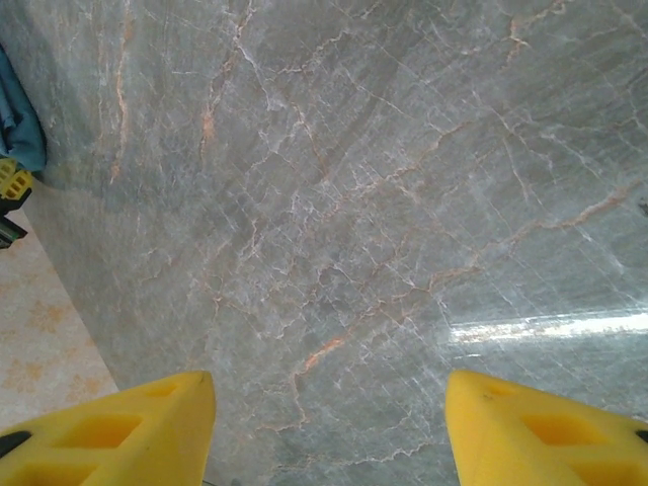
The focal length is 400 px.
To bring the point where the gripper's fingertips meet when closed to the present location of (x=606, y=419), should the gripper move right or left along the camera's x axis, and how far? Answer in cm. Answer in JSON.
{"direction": "right", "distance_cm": 4.7}

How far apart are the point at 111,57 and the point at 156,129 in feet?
0.22

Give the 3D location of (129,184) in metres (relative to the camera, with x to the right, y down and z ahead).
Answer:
(-0.185, -0.051, 0.366)

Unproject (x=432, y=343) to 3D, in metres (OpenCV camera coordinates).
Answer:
(0.056, 0.056, 0.212)

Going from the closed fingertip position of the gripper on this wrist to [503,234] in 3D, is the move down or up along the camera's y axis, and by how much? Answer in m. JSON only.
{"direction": "up", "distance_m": 0.037}

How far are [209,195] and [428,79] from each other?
0.18 metres

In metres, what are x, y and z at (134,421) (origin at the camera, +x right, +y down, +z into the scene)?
(-0.034, 0.032, 0.069)

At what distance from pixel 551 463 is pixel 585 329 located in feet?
0.42

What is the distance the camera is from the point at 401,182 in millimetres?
189

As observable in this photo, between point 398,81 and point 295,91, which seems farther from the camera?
point 295,91

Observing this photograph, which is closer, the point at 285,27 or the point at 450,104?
the point at 450,104

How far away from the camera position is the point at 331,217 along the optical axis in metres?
0.23

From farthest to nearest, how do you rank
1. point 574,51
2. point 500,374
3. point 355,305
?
point 355,305 > point 500,374 > point 574,51

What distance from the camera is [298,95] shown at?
0.21 m

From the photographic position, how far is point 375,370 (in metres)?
0.25

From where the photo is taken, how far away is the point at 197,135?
0.27 m

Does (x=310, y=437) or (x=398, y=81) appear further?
(x=310, y=437)

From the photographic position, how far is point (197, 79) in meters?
0.25

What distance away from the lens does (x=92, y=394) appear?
26.64 inches

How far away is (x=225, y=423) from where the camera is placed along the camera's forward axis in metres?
0.43

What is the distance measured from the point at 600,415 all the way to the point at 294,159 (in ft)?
0.62

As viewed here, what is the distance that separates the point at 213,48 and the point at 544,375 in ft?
0.82

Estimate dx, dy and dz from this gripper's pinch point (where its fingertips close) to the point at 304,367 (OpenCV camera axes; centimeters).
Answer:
(-1.8, 6.0, 20.1)

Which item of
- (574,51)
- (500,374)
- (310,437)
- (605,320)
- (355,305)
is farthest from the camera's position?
(310,437)

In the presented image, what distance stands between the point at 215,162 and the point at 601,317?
0.772 ft

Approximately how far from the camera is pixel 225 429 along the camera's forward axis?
1.417ft

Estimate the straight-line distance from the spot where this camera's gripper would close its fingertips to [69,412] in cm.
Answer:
5.2
